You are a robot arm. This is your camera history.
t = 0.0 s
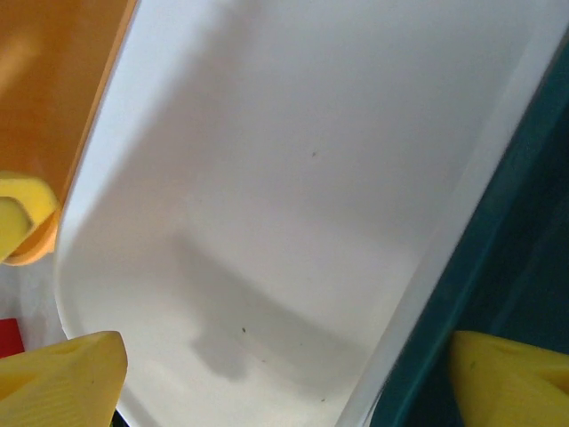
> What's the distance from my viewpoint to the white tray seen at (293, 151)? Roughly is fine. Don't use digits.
Eighteen centimetres
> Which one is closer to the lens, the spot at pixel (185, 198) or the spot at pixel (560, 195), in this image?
The spot at pixel (560, 195)
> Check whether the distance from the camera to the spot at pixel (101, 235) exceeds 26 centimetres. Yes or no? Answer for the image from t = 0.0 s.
No
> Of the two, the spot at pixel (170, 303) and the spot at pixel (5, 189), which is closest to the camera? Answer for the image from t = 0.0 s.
The spot at pixel (5, 189)
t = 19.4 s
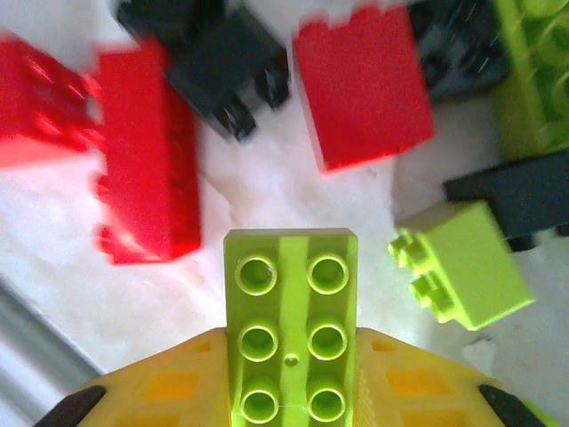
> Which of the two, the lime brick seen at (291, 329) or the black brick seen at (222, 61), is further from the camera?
The black brick
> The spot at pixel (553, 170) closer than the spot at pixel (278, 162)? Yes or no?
Yes
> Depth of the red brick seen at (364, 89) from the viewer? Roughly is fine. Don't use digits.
Ten centimetres
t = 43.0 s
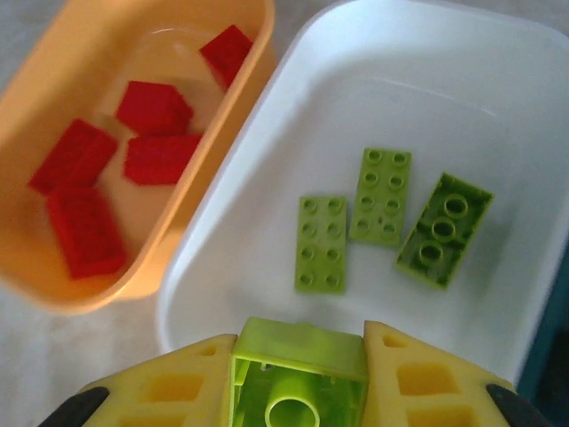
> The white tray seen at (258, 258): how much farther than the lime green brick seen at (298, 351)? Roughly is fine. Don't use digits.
Sixteen centimetres
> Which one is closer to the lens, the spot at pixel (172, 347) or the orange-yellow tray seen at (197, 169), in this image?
The spot at pixel (172, 347)
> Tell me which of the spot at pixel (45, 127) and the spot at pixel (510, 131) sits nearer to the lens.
The spot at pixel (510, 131)
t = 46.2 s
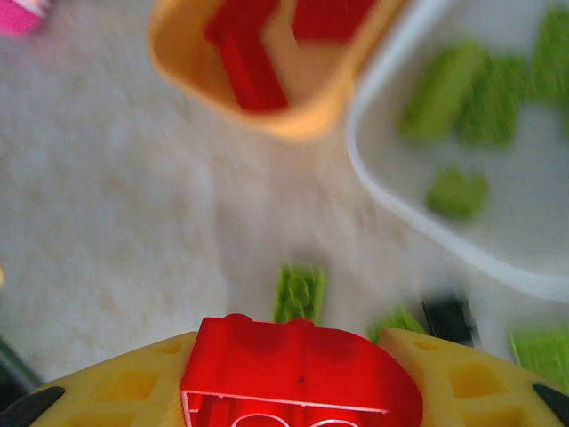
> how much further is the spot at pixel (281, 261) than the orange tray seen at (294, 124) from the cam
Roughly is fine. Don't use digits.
Five centimetres
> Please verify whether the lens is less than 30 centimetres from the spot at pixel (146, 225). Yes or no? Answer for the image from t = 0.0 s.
Yes
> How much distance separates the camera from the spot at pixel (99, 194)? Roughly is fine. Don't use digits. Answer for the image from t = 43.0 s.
Twenty-six centimetres
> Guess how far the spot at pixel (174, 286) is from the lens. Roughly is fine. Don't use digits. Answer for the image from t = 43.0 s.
Eighteen centimetres
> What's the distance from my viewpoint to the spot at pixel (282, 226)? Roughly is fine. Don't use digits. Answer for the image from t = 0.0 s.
Eighteen centimetres
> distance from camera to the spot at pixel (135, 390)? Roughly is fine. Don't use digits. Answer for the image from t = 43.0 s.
Six centimetres
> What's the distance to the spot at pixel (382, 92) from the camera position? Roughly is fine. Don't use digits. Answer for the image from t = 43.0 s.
Twenty-five centimetres
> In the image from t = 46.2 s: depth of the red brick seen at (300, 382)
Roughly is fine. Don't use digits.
Seven centimetres
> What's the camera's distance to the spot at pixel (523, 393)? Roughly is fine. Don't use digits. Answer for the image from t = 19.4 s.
Thirteen centimetres
